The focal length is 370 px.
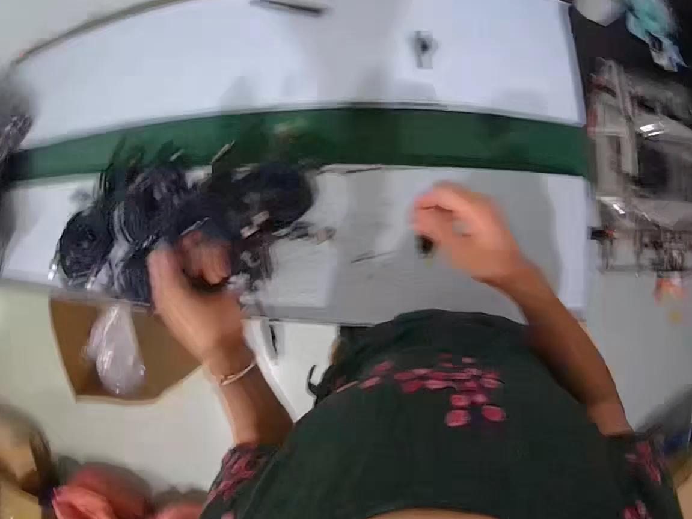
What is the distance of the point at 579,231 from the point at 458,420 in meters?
0.420

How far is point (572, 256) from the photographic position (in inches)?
20.12

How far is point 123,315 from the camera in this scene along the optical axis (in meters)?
0.895

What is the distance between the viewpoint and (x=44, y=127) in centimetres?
59.0

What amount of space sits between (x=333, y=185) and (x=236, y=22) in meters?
0.330

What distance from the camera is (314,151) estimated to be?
53.4cm

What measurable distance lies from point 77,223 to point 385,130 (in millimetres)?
574

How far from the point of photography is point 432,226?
1.096 feet

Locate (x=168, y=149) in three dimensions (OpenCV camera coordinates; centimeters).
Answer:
(-29.6, -18.2, 55.2)

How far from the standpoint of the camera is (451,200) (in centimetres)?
32.2

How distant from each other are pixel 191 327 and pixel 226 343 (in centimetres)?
4.0

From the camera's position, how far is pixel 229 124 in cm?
54.4

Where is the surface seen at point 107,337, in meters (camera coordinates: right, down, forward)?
(-0.660, 0.222, 0.864)

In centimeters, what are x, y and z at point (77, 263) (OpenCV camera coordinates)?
(-49.9, 1.2, 56.1)

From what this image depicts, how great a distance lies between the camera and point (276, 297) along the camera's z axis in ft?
1.757

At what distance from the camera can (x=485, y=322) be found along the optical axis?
16.12 inches
